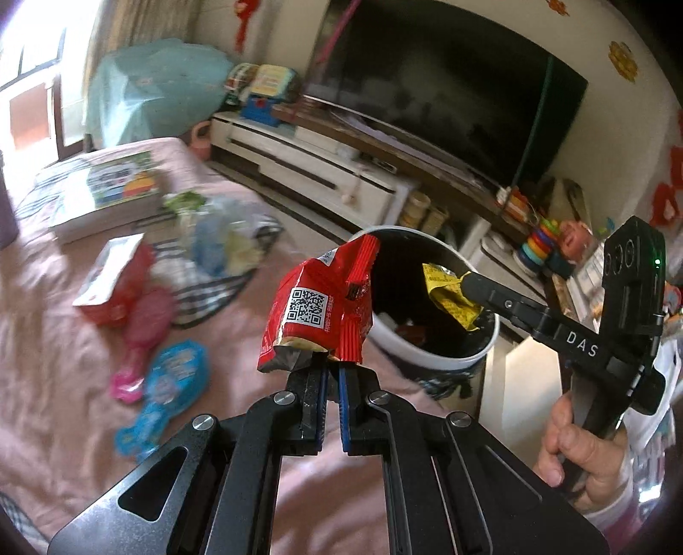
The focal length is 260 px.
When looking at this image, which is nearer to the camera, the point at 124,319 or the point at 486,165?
the point at 124,319

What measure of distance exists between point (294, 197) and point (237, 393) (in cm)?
120.0

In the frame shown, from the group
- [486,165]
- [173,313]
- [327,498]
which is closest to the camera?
[327,498]

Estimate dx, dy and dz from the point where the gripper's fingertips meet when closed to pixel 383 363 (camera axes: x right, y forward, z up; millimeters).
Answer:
(47, 81, -35)

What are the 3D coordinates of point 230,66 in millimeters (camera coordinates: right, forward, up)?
(-593, 1116, 1290)

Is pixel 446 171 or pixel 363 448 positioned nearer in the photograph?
pixel 363 448

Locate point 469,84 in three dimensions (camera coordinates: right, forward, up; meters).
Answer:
(0.576, 0.735, 0.798)

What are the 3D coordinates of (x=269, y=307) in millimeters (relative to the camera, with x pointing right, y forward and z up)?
(-53, 229, -24)

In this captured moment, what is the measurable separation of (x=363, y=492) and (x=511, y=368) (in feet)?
2.712

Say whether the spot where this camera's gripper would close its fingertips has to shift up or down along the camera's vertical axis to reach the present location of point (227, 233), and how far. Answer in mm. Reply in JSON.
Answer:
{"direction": "up", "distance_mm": 74}

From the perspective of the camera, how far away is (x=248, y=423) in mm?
64

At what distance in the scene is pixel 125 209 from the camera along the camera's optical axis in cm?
23.6

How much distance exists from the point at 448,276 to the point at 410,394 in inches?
4.05

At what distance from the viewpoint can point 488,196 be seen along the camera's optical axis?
89.3cm

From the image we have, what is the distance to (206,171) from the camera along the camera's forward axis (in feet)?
1.309

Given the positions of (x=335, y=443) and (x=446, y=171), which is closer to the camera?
(x=335, y=443)

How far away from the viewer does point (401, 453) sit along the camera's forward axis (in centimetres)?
5.4

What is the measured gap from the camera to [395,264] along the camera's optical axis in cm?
36.1

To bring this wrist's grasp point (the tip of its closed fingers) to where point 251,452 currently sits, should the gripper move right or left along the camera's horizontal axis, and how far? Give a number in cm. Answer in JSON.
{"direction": "left", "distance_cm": 1.9}

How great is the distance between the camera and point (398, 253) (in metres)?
0.354

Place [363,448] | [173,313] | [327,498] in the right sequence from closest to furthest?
[363,448], [327,498], [173,313]

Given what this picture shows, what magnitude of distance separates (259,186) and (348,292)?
1.344 meters

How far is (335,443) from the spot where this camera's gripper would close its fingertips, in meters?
0.086

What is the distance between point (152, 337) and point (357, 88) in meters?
1.287

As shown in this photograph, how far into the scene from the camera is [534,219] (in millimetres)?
805

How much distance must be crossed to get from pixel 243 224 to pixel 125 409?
178 mm

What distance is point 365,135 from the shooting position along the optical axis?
0.974 metres
